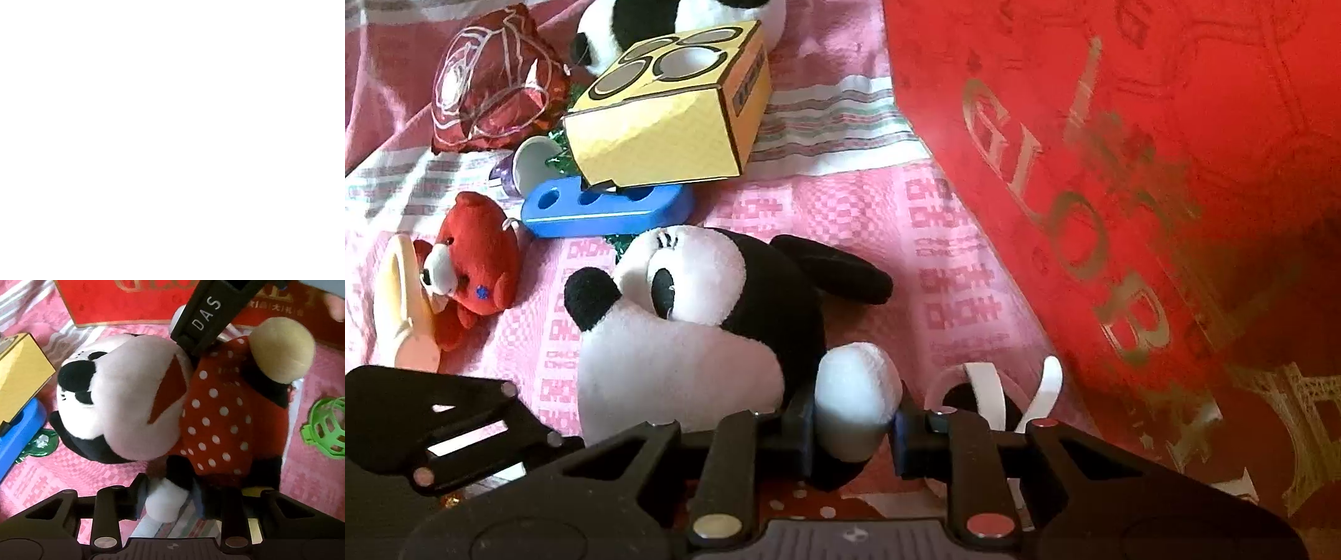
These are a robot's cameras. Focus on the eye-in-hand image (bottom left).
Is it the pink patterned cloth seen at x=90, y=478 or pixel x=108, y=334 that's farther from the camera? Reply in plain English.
Pixel x=108, y=334, by depth.

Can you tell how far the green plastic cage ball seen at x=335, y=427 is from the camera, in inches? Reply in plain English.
Estimated at 6.3 inches.

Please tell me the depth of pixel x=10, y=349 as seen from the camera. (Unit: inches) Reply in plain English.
Roughly 6.5 inches from the viewpoint.

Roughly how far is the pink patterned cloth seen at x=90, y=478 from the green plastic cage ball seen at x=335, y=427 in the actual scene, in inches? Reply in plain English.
Close to 8.8 inches.

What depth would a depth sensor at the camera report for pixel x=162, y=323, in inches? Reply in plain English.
Roughly 10.6 inches from the viewpoint.

